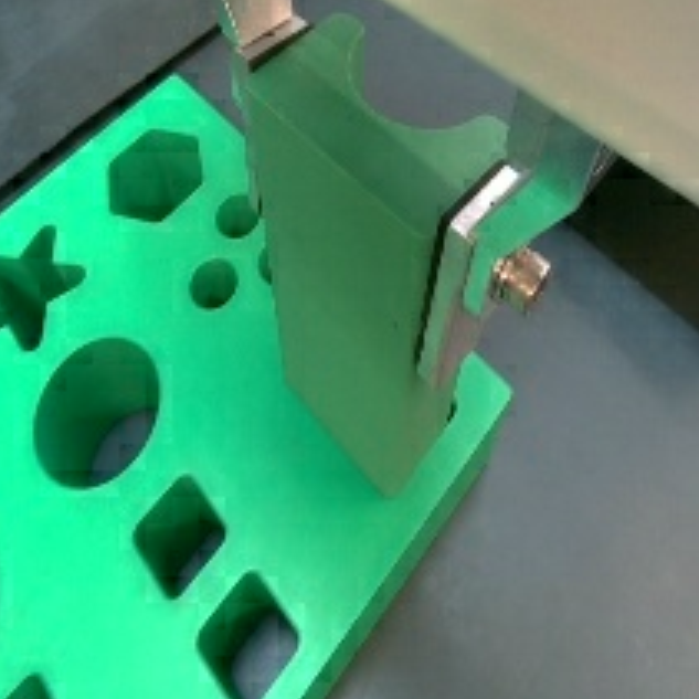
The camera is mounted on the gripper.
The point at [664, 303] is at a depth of eleven inches.
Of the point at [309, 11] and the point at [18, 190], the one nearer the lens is the point at [18, 190].
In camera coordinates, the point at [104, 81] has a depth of fourteen inches.
